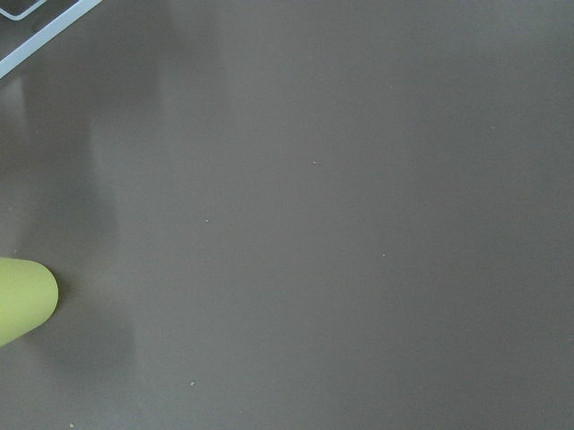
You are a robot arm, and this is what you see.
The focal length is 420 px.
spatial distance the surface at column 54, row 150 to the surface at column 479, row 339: 38.5 cm
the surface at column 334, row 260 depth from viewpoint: 33.9 cm
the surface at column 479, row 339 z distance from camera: 33.0 cm
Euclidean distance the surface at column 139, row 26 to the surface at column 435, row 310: 34.4 cm
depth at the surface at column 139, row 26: 35.9 cm
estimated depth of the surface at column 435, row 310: 33.3 cm
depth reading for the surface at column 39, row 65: 36.3 cm
